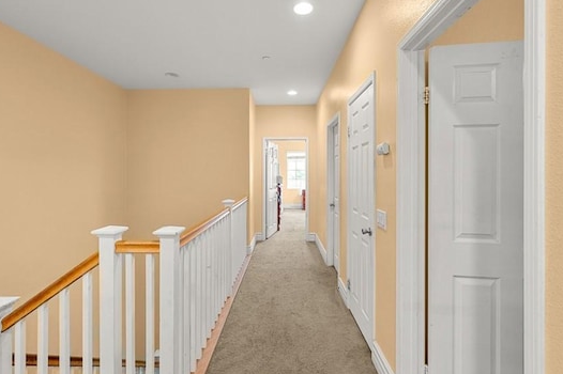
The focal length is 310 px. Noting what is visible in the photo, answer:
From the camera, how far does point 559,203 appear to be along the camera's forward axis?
2.49 feet

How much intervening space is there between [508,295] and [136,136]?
16.7 feet

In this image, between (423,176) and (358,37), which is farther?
(358,37)

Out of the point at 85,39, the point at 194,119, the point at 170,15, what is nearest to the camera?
the point at 170,15

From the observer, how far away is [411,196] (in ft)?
5.43

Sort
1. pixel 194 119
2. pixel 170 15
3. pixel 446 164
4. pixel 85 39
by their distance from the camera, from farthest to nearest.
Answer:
pixel 194 119, pixel 85 39, pixel 170 15, pixel 446 164

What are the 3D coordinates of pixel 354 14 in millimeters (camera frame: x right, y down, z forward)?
(624, -1479, 2572)

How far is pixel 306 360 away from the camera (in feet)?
7.37

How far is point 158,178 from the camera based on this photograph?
196 inches

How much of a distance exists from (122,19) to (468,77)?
2.77 m

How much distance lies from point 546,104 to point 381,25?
1527 mm

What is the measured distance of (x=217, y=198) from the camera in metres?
4.96

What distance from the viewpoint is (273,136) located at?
242 inches

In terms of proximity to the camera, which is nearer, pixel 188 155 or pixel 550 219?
pixel 550 219

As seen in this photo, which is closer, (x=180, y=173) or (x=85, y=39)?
(x=85, y=39)

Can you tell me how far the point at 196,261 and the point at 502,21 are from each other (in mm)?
2282

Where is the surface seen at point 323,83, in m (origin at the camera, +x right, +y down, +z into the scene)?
(0.65, -1.59, 4.65)

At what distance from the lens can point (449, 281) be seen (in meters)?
1.60

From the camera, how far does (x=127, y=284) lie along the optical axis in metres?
1.61

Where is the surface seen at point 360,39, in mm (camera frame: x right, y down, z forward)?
(666, -1261, 2563)

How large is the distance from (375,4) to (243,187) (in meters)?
3.34

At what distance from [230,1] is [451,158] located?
199cm

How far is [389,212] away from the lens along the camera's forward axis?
1.94 metres
